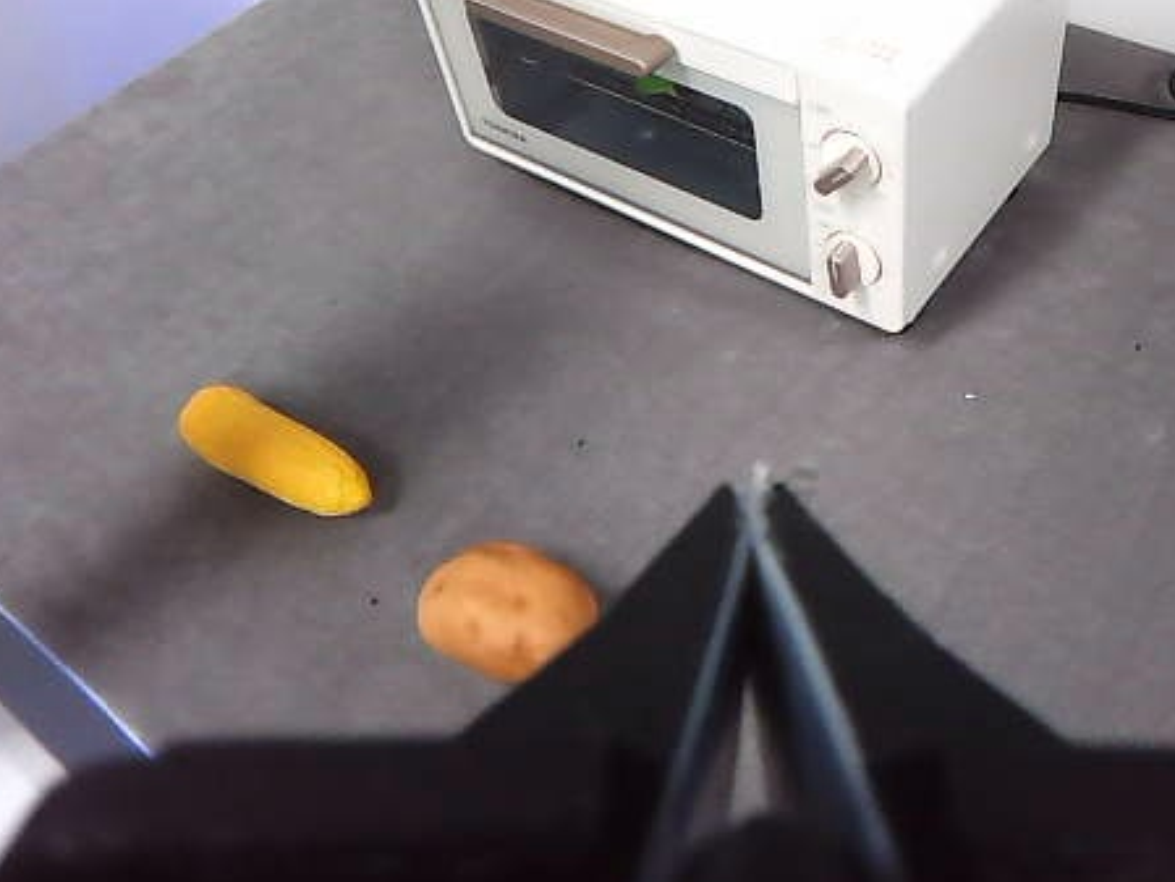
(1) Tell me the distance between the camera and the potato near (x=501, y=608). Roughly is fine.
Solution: 22 inches.
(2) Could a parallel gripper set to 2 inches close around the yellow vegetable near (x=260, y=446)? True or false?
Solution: True.
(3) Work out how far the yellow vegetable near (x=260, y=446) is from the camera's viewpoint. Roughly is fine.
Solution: 26 inches.
